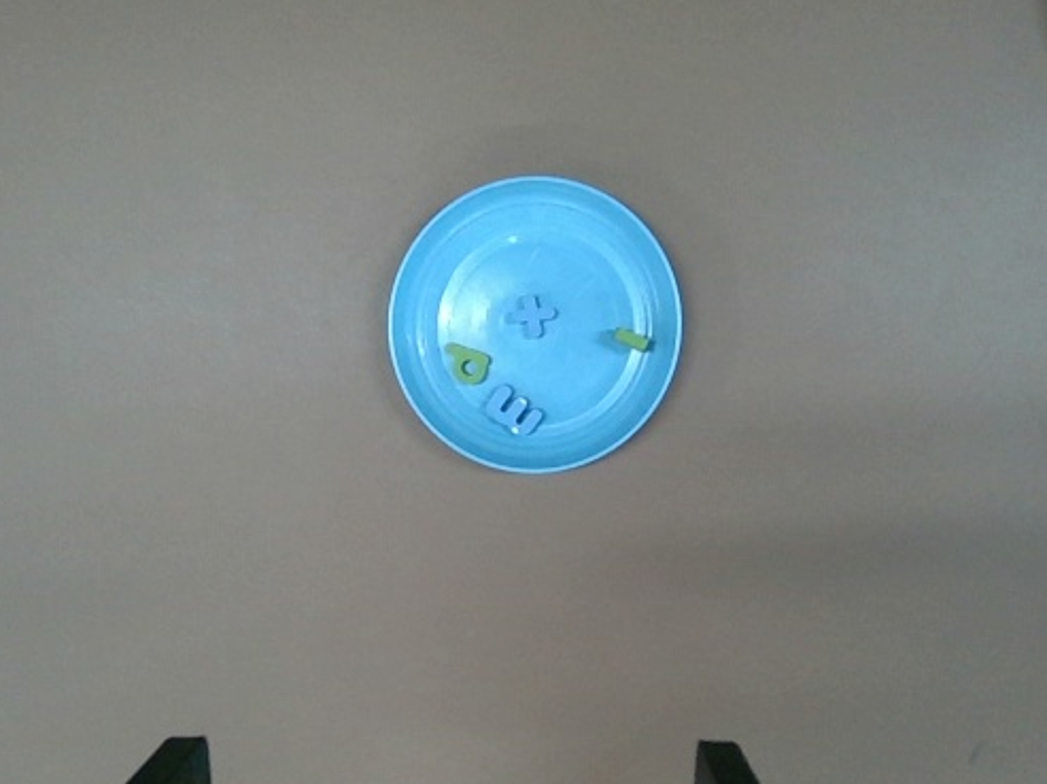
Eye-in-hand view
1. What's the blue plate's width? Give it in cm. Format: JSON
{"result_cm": 19.8}
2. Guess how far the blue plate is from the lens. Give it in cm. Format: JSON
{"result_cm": 57.7}
